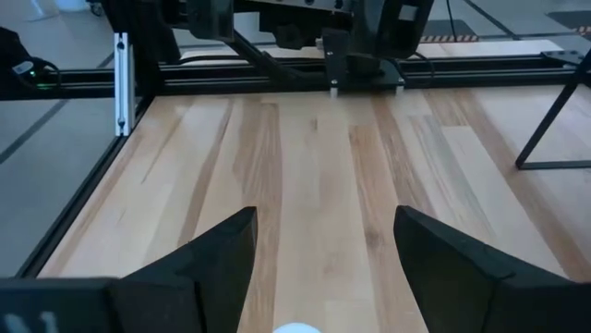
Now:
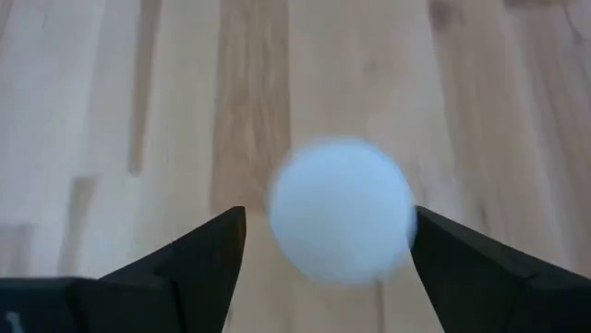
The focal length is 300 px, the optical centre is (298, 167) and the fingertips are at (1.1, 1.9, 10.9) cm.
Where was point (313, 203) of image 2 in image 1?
out of view
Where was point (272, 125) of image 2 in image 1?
[263, 303]
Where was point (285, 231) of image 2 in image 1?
out of view
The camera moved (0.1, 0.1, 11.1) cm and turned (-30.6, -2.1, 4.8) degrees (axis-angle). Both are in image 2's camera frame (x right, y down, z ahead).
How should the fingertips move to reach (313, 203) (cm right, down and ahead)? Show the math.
In image 1: out of view, so can't triangulate
Depth by eye ≈ 9.4 cm
Right of the camera = (x - centre x) * depth / focal length = (313 - 298) * 9.4 / 300 = 0.5 cm
Down from the camera = (y - centre y) * depth / focal length = (203 - 167) * 9.4 / 300 = 1.1 cm
Offset = (right, down, depth) - fingertips = (0.5, 1.1, 9.4) - (1.1, 1.9, 10.9) = (-0.6, -0.8, -1.5) cm
Between the fingers? maybe
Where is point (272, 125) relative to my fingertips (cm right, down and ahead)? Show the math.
In image 1: (263, 303)
Lens distortion: small, but the point shifts too little to triangulate reliably
Depth by eye ≈ 17.3 cm
Right of the camera = (x - centre x) * depth / focal length = (272 - 298) * 17.3 / 300 = -1.5 cm
Down from the camera = (y - centre y) * depth / focal length = (125 - 167) * 17.3 / 300 = -2.4 cm
Offset = (right, down, depth) - fingertips = (-1.5, -2.4, 17.3) - (1.1, 1.9, 10.9) = (-2.6, -4.3, 6.4) cm
Between the fingers? no
